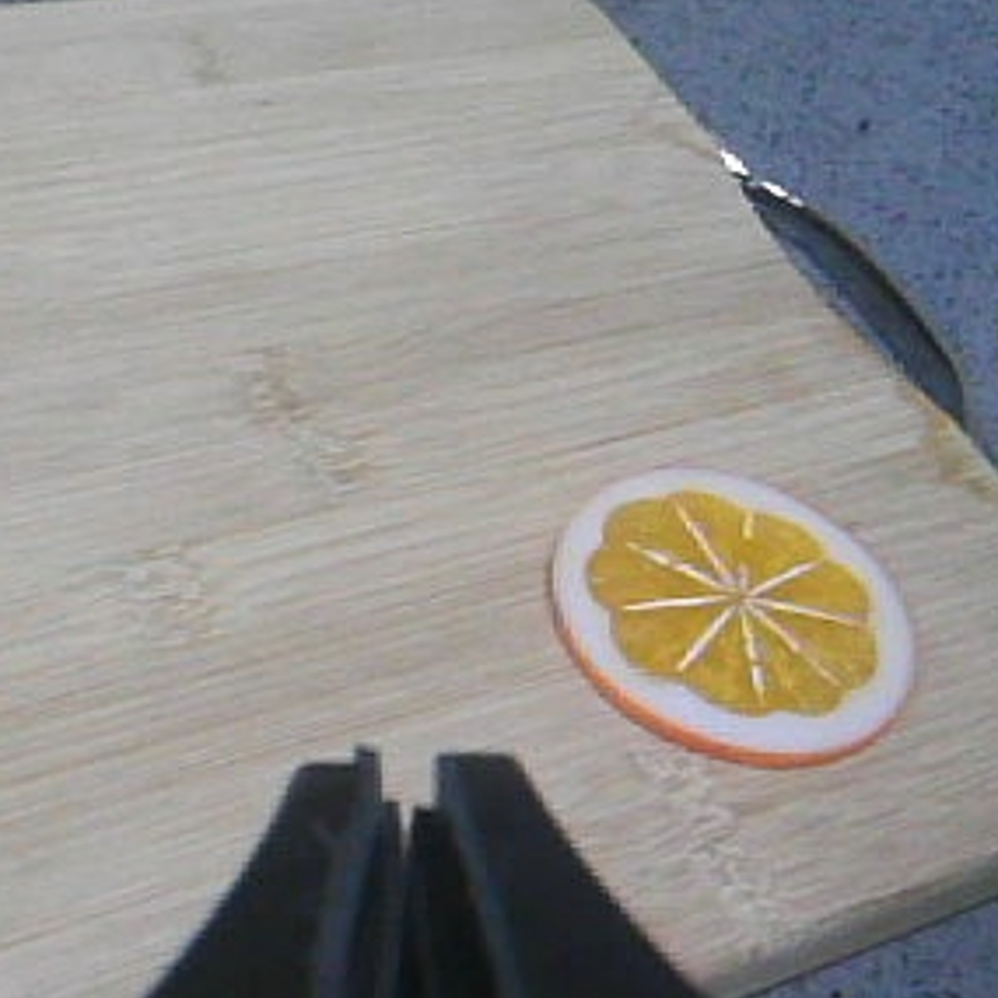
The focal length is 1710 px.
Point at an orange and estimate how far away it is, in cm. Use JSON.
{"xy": [726, 611], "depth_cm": 27.0}
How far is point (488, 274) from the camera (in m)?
0.325
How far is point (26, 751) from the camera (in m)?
0.239
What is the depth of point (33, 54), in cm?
34.9
